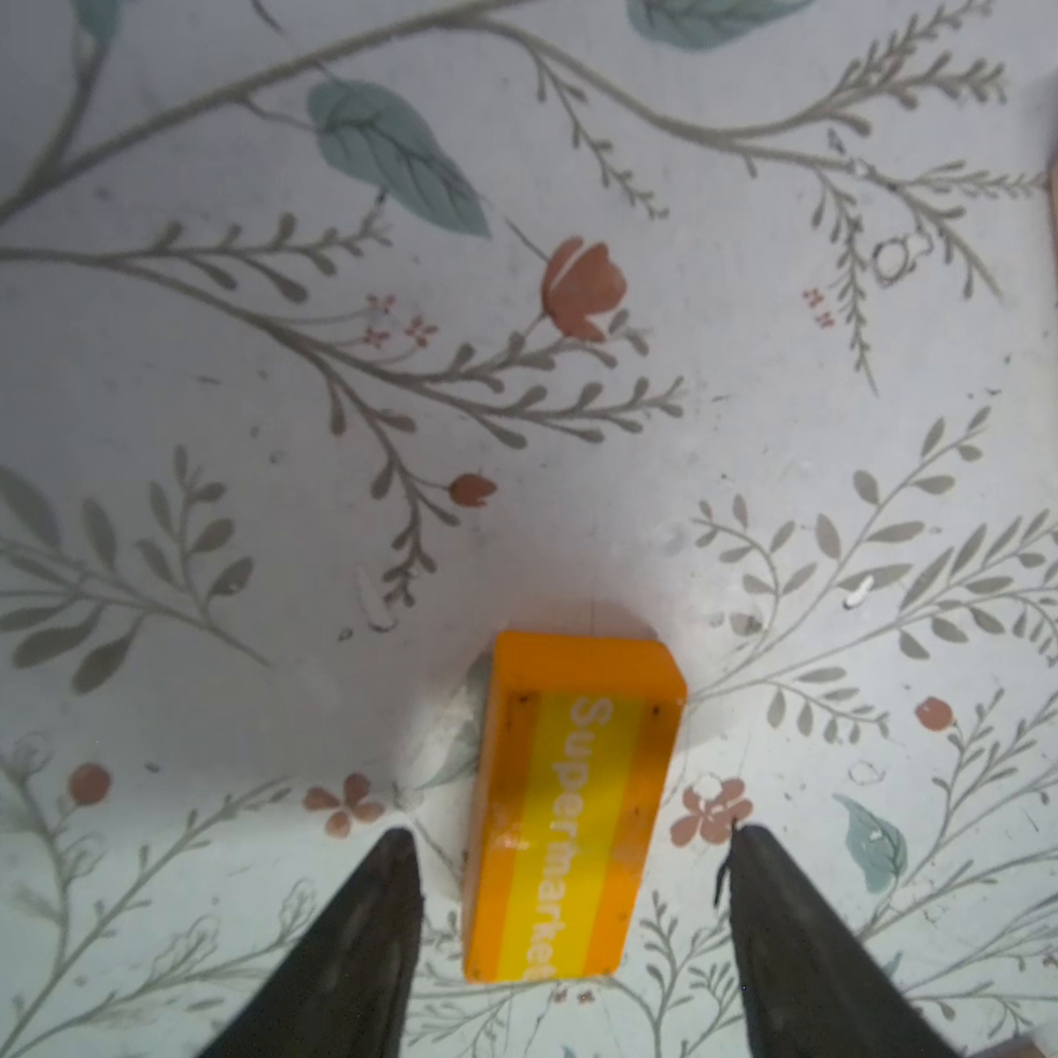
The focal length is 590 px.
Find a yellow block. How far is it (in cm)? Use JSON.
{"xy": [588, 699], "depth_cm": 8.7}
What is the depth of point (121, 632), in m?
0.09
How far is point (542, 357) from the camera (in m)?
0.08
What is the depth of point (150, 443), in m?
0.08
